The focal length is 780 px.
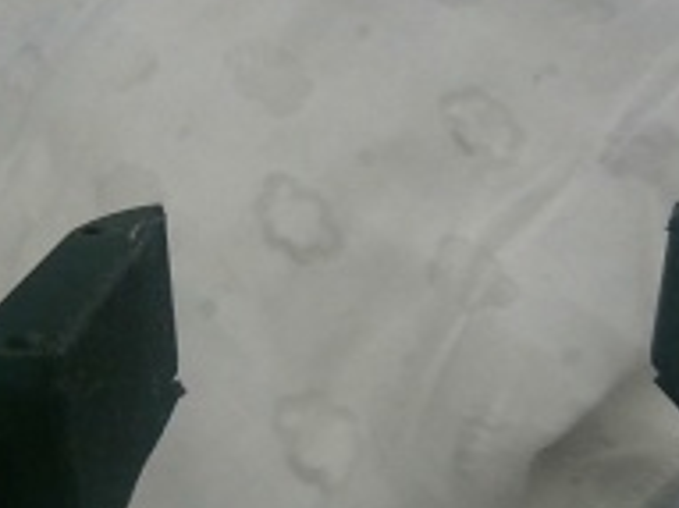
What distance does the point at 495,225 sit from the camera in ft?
0.446

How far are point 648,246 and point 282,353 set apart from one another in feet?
0.215

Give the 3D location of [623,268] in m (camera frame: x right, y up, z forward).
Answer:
(0.048, -0.002, 0.129)

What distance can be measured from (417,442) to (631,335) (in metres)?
0.039

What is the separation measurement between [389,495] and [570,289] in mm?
45

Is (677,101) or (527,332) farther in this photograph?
(677,101)

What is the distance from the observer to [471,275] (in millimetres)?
132

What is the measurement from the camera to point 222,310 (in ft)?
0.453

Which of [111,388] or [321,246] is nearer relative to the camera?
[111,388]

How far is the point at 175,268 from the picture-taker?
14.4 cm

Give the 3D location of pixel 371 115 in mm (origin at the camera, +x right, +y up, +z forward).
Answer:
(6, 27, 152)

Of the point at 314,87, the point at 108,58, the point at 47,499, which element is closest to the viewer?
the point at 47,499

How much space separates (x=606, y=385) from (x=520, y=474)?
1.9cm

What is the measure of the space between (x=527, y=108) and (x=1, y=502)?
115 millimetres

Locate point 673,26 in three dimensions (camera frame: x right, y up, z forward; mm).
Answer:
(66, 45, 152)

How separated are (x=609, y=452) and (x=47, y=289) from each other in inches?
3.73

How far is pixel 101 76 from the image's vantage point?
0.177 m

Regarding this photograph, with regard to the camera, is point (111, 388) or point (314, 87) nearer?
point (111, 388)

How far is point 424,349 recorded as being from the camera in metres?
0.126

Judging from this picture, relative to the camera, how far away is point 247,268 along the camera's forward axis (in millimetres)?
142

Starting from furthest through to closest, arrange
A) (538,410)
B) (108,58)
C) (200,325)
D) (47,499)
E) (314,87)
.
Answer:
(108,58), (314,87), (200,325), (538,410), (47,499)

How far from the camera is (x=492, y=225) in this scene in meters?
0.136

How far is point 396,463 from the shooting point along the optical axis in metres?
0.120
